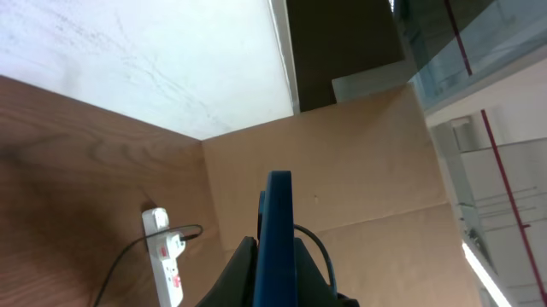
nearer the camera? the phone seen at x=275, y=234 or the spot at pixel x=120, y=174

the phone seen at x=275, y=234

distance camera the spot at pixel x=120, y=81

around 44.2 centimeters

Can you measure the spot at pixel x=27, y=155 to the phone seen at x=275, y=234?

around 43.2 centimeters

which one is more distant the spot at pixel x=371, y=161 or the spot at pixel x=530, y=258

the spot at pixel x=530, y=258

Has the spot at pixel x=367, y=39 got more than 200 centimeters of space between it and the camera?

no

